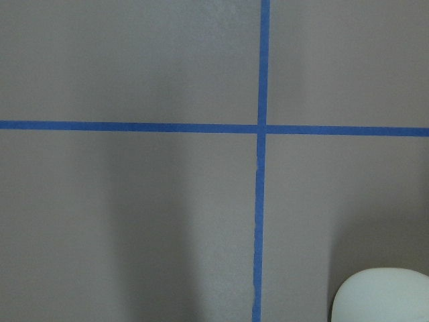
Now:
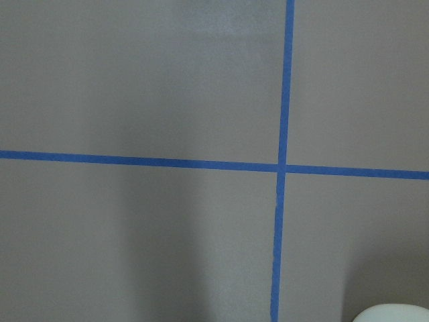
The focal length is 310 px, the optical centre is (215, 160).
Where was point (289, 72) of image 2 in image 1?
[267, 24]
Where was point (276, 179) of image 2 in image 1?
[256, 141]
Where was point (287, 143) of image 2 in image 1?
[267, 102]
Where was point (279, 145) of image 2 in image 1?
[259, 105]
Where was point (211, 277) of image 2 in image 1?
[191, 246]
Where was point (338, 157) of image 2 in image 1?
[321, 116]
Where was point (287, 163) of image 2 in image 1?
[267, 123]
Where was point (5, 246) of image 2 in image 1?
out of view
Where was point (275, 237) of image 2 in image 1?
[256, 202]
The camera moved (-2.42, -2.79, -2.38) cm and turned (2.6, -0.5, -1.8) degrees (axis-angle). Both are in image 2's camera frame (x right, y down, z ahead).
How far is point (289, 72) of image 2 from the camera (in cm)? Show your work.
Same point in image 1: (267, 24)
Lens distortion: small
Corrected for the turn = (267, 24) rotated by (-2.6, 0.5, 1.8) degrees = (273, 42)
Shift in y = 42 − 72 = -30 px
Pixels from centre = 42 − 160 = -118 px
Depth = (focal length × move down − pixels from centre × move ahead) ÷ shift = (310 × (-2.79) − (-118) × (-2.38)) ÷ (-30) = (-864.9 − 280.84) ÷ (-30) = -1145.74 ÷ (-30) = 38.2 cm
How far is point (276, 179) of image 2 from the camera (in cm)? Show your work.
Same point in image 1: (256, 141)
Lens distortion: small
Corrected for the turn = (256, 141) rotated by (-2.6, 0.5, 1.8) degrees = (259, 156)
Shift in y = 156 − 179 = -23 px
Pixels from centre = 156 − 160 = -4 px
Depth = (focal length × move down − pixels from centre × move ahead) ÷ shift = (310 × (-2.79) − (-4) × (-2.38)) ÷ (-23) = (-864.9 − 9.52) ÷ (-23) = -874.42 ÷ (-23) = 38.0 cm
